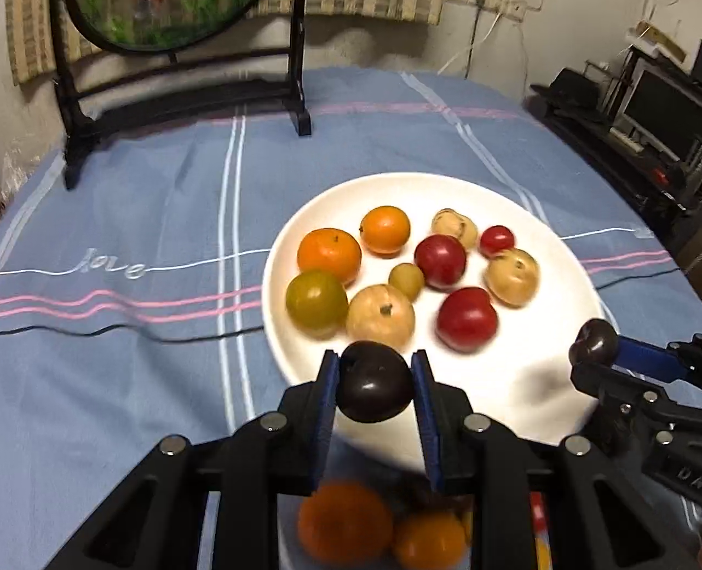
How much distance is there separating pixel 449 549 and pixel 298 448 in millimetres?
120

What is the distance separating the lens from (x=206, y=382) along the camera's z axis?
19.7cm

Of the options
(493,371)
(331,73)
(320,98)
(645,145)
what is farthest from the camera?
(645,145)

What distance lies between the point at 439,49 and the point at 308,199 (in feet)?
3.344

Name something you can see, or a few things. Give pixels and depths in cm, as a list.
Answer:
- white ceramic plate (549,391): 19.7 cm

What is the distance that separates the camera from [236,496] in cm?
5.3

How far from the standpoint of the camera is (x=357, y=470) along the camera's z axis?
6.72 inches

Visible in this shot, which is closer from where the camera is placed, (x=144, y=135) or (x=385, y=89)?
(x=144, y=135)

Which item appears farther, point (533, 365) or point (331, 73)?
point (331, 73)

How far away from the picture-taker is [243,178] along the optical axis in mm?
331

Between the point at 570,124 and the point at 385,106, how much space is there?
0.936 meters

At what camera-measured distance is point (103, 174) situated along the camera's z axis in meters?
0.328

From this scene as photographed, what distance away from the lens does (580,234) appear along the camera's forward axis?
30.5cm

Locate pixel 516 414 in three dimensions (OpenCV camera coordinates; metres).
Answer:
(0.107, 0.086, 0.190)

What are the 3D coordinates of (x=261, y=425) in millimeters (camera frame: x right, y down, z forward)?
(-23, 35, 77)

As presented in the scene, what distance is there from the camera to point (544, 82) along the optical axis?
3.428 feet

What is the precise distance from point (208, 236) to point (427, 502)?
259mm

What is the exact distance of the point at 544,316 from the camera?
9.47 inches
